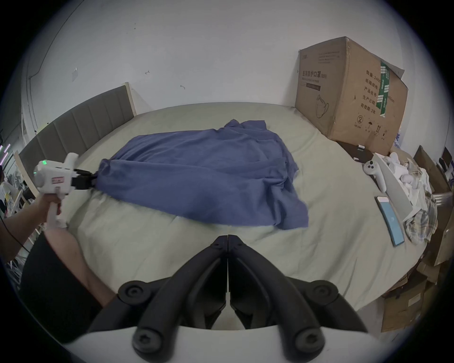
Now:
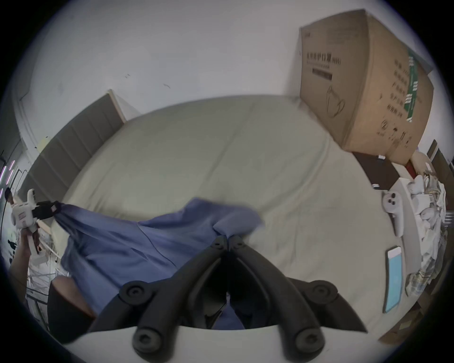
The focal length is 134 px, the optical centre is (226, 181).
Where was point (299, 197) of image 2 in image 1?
[298, 156]
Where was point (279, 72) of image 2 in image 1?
[279, 85]
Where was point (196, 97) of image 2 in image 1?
[206, 100]
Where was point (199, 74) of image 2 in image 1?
[212, 80]
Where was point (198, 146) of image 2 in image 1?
[218, 127]
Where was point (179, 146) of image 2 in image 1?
[200, 127]
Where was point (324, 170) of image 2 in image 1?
[314, 146]
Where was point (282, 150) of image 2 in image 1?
[282, 133]
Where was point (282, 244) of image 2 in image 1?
[292, 178]
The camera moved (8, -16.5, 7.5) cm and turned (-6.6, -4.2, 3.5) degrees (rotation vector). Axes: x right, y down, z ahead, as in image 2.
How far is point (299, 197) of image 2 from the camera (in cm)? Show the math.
In image 1: (298, 156)
Lens distortion: too large to triangulate
Depth ≈ 26.2 cm
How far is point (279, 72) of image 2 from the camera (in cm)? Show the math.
In image 1: (279, 85)
Lens distortion: too large to triangulate
Depth ≈ 62.0 cm
